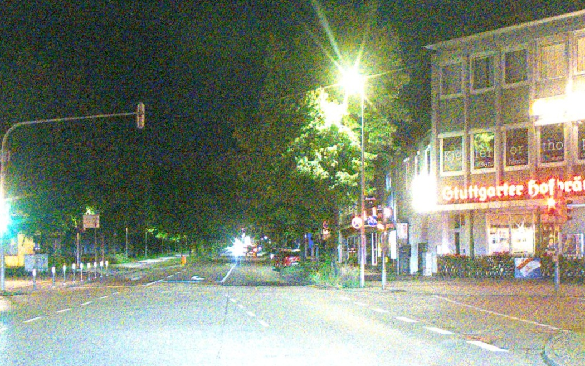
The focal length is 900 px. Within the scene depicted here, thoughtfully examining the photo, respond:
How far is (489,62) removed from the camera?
40.1 metres

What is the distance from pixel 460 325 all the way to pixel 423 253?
33.0 meters

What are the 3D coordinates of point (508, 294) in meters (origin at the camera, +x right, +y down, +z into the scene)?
(7.11, 3.52, 30.07)

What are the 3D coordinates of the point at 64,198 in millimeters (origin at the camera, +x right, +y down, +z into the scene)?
(-14635, 949, 56901)

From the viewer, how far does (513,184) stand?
38.3 meters

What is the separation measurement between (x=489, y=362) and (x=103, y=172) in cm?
4989

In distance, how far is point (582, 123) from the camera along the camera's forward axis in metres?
39.0

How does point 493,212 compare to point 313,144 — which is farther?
point 493,212

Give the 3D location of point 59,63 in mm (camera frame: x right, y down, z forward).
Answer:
(-17829, -8741, 68536)

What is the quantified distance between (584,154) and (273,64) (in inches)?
544

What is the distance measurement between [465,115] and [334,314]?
1987 cm

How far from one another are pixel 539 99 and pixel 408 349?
83.1 ft

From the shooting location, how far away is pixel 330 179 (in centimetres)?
4013

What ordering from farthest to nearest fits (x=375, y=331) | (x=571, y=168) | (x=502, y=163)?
(x=502, y=163) → (x=571, y=168) → (x=375, y=331)

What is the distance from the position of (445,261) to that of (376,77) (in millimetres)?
8331

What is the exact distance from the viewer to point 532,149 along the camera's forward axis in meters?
37.7

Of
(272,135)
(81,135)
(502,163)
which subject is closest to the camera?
(502,163)

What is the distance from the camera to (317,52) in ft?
140

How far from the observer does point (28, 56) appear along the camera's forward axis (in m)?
59.5

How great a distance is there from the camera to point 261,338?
15301mm

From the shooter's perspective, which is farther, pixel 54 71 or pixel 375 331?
pixel 54 71

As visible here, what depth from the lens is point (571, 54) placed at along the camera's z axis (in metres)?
36.8
